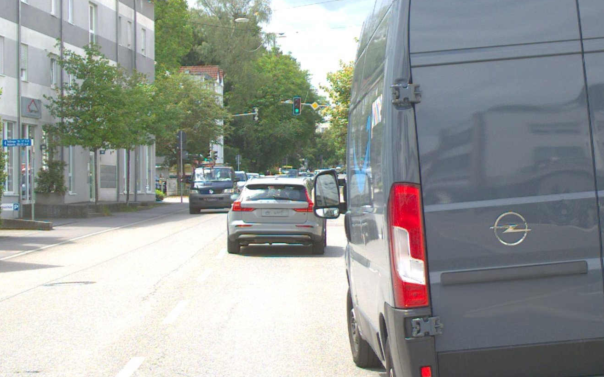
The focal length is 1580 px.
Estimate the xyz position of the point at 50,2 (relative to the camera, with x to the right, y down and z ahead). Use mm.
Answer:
(-9496, -7002, 59518)

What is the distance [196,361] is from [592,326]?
250 inches

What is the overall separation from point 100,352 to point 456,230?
23.7ft

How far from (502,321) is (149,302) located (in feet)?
41.0

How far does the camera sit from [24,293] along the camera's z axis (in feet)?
70.5

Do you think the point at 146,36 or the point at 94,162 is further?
the point at 146,36

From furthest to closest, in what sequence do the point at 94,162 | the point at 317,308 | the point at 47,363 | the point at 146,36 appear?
the point at 146,36, the point at 94,162, the point at 317,308, the point at 47,363

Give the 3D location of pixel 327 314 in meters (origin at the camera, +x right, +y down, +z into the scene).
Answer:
(0.29, 1.41, 17.80)

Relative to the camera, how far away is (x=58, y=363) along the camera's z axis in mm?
13243

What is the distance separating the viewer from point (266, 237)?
95.8 ft

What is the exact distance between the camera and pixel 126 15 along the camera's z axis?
2882 inches

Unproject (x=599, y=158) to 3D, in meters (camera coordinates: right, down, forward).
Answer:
(1.41, -0.14, 7.48)

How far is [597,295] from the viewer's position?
24.4 ft

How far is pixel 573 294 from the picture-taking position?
743cm

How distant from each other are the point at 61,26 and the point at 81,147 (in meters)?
5.35

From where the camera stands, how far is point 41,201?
192 feet

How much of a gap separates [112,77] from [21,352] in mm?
46523

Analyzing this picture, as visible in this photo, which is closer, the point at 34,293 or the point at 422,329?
the point at 422,329

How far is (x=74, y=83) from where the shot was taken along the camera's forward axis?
63.0 m

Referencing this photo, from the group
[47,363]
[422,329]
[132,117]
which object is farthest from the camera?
[132,117]

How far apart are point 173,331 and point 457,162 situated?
890 centimetres

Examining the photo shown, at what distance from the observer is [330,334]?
1552 centimetres

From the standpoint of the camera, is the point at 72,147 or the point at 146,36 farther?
the point at 146,36
